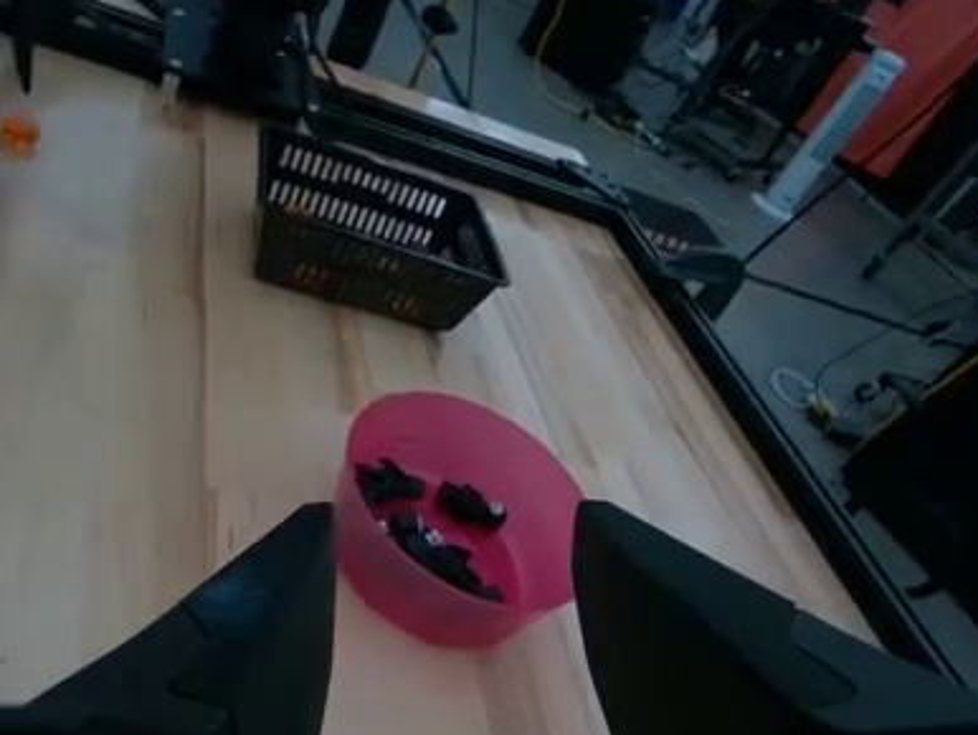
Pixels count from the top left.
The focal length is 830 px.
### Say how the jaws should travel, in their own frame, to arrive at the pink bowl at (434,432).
1.8 centimetres right, 10.2 centimetres down, 27.0 centimetres forward.

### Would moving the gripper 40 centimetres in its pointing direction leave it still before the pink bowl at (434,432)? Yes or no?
No.

